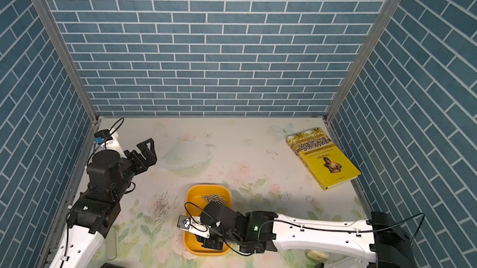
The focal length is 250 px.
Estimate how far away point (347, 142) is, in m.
1.14
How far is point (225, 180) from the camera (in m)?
1.01
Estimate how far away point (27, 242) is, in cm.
79.9
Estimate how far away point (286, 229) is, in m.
0.51
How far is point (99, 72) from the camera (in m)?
1.07
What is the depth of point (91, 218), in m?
0.49
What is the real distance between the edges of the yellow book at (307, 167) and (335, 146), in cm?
17.9
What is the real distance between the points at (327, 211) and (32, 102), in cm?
111.2
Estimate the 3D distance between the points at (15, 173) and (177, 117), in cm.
71.7
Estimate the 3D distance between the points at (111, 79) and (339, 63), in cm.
98.8
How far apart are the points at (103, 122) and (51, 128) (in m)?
0.31
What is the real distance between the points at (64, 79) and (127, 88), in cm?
25.6
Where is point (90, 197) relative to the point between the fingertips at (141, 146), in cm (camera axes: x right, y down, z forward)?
-6.5, 10.4, -18.9
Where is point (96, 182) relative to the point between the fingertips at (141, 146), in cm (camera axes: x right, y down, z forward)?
-4.0, 6.7, -21.6
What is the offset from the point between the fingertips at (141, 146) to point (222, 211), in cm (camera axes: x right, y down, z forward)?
22.6, 13.9, -18.0
